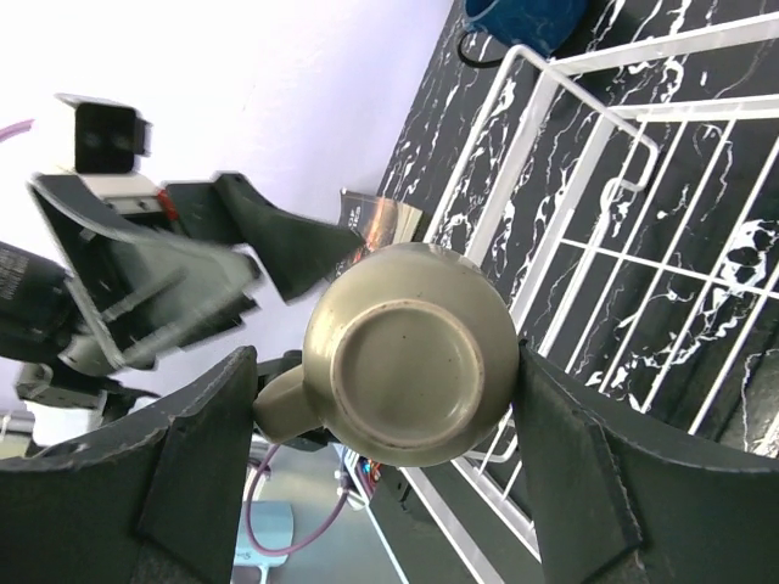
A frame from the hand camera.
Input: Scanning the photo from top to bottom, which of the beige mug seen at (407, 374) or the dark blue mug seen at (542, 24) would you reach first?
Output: the dark blue mug
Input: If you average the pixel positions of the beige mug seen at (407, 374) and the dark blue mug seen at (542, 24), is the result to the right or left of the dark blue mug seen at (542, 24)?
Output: left
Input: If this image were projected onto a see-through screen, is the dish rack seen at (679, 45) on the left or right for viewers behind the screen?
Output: left
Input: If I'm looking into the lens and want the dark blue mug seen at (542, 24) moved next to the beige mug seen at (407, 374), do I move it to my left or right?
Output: right
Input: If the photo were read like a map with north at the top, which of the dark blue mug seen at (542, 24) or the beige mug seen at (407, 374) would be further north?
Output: the dark blue mug
